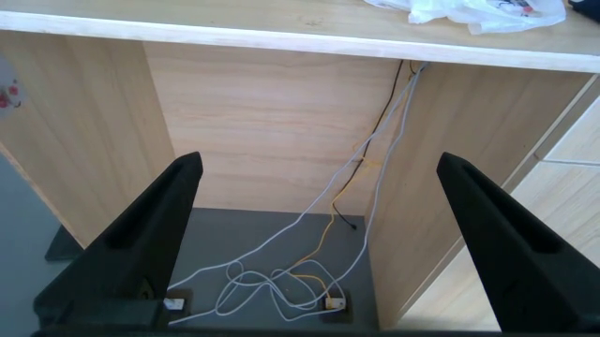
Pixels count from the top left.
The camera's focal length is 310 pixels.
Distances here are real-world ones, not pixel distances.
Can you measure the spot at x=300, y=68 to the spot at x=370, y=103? roughly 23.8 cm
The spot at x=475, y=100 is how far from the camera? roughly 61.5 cm
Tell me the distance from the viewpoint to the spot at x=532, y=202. roughly 52.2 cm
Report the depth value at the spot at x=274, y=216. roughly 134.7 cm
